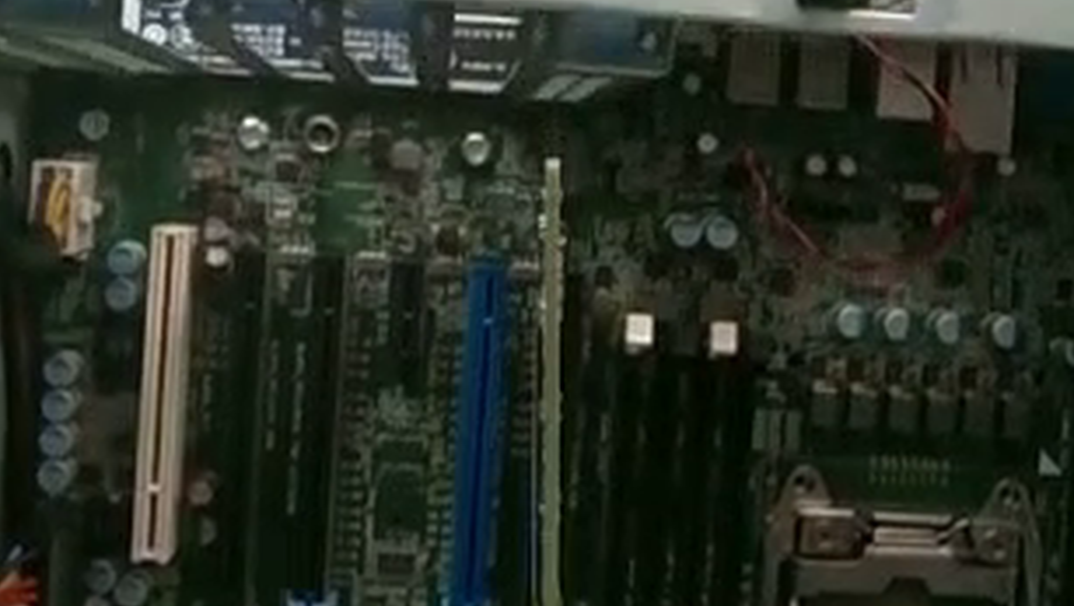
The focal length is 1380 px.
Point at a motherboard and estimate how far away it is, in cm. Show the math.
Location: (659, 390)
Endpoints: (36, 469), (1068, 443)
Size in the image = √((1068 − 36)² + (469 − 443)²) = 1032 px
True size ≈ 27.4 cm
Distance = focal length × true size ÷ size in the image = 1380 × 27.4 ÷ 1032 = 36.6 cm
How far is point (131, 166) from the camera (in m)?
0.363
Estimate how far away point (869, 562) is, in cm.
36.2
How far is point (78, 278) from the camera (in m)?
0.363
